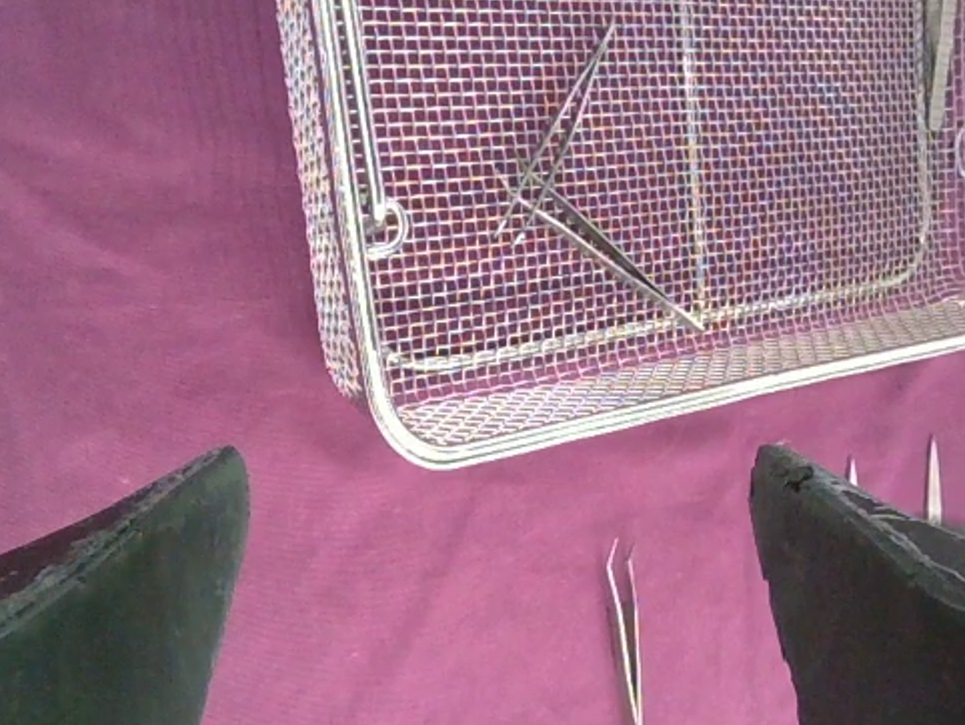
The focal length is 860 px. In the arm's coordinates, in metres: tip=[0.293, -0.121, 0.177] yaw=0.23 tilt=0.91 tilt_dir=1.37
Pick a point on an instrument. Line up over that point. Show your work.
Instrument: at (579, 229)
Spot straight below the gripper: (278, 381)
Offset right in the image ≈ 0.122 m
Offset up in the image ≈ 0.055 m
Image right, in the arm's axes = (cos(yaw), sin(yaw)) = (cos(0.23), sin(0.23)) = (0.974, 0.228)
Image up, in the arm's axes = (-sin(yaw), cos(yaw)) = (-0.228, 0.974)
Move = offset right * image right + offset up * image up = 0.122 * (0.974, 0.228) + 0.055 * (-0.228, 0.974) = (0.106, 0.081) m
New position = tip + move = (0.293, -0.121) + (0.106, 0.081) = (0.399, -0.040) m
Length of the move = sqrt(0.106^2 + 0.081^2) = 0.133 m
Lined up already (within 0.02 m)? 0.133 >= 0.02, so no
